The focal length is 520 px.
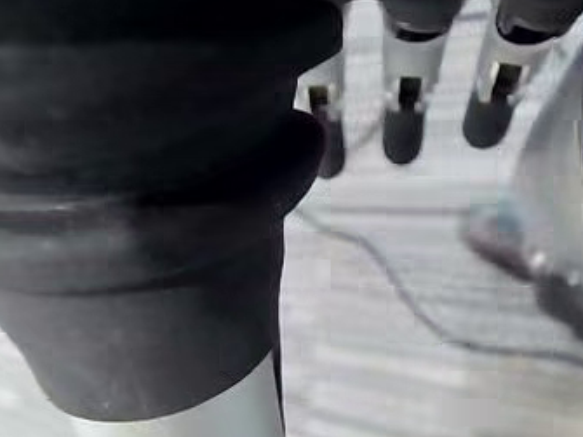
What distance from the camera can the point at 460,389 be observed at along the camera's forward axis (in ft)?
2.05

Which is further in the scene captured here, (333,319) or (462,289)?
(333,319)

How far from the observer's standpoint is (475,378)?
61.4 cm

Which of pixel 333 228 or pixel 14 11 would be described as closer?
pixel 14 11

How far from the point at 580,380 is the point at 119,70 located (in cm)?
63.5

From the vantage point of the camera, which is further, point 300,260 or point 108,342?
point 300,260

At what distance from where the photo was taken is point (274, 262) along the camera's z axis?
6.5 cm

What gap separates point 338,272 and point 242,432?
2.232 ft

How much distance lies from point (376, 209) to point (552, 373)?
0.991 feet

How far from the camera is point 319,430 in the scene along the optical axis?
730 mm

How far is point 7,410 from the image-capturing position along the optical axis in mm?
1137

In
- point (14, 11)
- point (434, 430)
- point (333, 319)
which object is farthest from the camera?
point (333, 319)

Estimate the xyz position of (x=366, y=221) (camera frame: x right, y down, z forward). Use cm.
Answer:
(10.5, 0.5, 72.4)

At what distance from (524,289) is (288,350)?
35.0cm

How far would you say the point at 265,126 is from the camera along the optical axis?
0.05m

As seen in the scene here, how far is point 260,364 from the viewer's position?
68mm

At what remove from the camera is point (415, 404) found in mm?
655

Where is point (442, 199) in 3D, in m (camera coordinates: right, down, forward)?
(0.197, -0.025, 0.665)

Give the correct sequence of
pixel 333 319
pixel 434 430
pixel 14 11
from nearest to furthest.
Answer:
pixel 14 11, pixel 434 430, pixel 333 319

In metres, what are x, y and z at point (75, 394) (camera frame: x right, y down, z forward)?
(-0.023, 0.019, 0.062)

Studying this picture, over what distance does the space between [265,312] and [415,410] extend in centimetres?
65.1

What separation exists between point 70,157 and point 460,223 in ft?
2.11

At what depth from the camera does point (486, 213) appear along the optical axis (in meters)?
0.63
